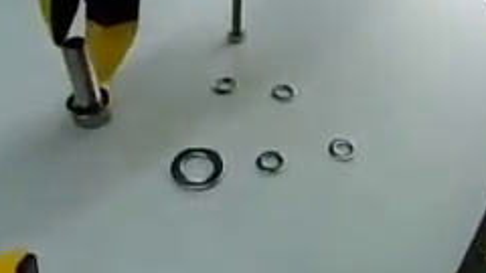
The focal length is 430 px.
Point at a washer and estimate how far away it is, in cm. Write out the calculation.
Pixel: (185, 156)
Endpoints: (171, 169), (223, 169)
Span in the image = 223 - 171 = 52 px
True span ≈ 3.5 cm
Depth = focal length × true span / span in the image = 430 × 3.5 / 52 = 28.9 cm
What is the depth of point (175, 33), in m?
0.401
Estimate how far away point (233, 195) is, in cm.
25.8
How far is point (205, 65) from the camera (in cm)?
36.2
